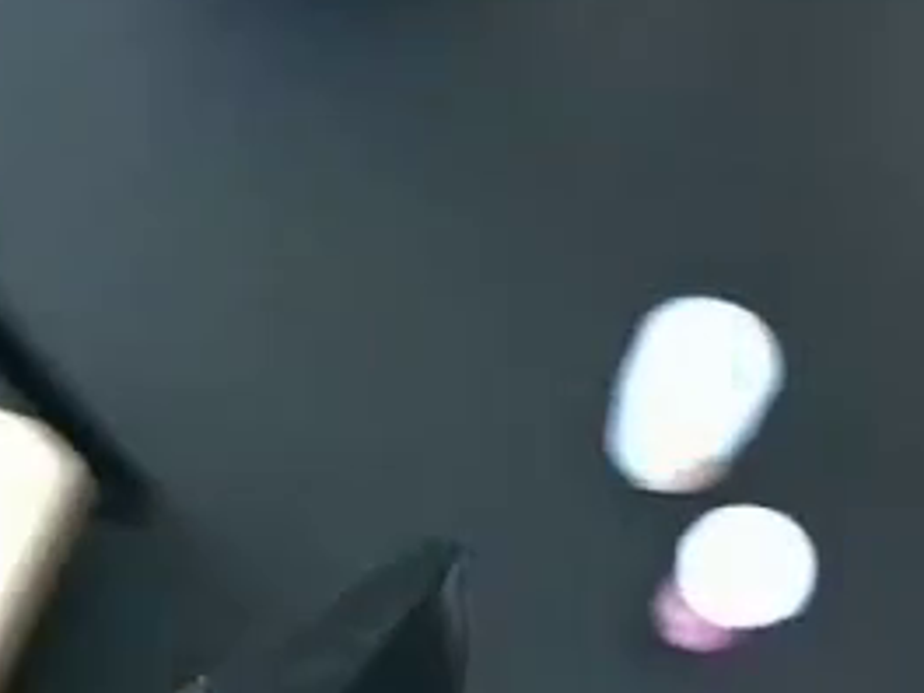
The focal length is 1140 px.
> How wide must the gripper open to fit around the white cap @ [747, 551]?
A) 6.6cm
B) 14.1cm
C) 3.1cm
C
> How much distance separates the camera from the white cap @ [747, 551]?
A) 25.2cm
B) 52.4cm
A
